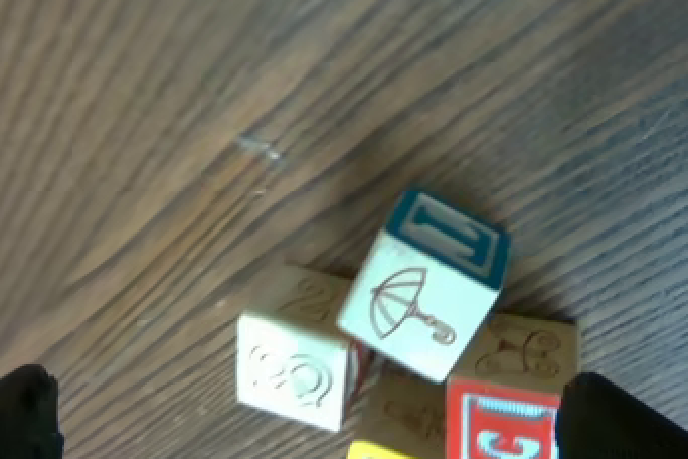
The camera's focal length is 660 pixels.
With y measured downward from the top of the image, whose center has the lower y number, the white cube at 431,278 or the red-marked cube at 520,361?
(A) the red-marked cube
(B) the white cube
(B)
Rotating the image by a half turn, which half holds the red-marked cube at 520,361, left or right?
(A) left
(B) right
(A)
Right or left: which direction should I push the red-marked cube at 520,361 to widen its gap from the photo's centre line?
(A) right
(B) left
(A)
